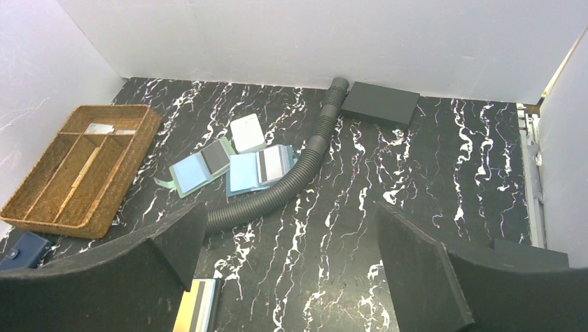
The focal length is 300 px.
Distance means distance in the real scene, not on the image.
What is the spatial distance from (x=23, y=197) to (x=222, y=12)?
2.120 feet

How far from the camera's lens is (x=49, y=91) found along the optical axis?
828mm

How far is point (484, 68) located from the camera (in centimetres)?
63.8

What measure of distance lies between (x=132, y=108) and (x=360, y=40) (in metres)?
0.622

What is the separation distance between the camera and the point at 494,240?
496 millimetres

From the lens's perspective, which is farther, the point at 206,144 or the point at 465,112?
the point at 206,144

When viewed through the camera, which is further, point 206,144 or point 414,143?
point 206,144

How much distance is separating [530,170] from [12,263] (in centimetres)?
108.7

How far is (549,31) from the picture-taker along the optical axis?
545 mm

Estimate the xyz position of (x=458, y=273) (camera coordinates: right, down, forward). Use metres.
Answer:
(0.041, 0.027, 0.075)

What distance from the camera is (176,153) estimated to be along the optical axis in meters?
0.771

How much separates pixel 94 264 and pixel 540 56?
771 millimetres

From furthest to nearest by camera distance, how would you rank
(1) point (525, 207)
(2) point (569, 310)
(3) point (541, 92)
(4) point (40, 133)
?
(4) point (40, 133)
(3) point (541, 92)
(1) point (525, 207)
(2) point (569, 310)

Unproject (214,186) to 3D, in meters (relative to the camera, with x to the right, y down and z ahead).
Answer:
(-0.181, 0.046, 0.690)

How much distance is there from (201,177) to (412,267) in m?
0.649

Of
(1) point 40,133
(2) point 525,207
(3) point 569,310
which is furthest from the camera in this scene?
(1) point 40,133

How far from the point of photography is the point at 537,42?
1.859 feet

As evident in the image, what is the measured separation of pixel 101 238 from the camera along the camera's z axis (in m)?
0.667

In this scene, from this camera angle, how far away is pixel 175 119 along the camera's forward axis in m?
0.840

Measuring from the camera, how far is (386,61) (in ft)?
2.273

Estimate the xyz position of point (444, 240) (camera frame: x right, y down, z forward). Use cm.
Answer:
(4.6, 2.3, 9.1)

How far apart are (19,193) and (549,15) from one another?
1157 mm

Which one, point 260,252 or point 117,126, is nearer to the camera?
point 260,252
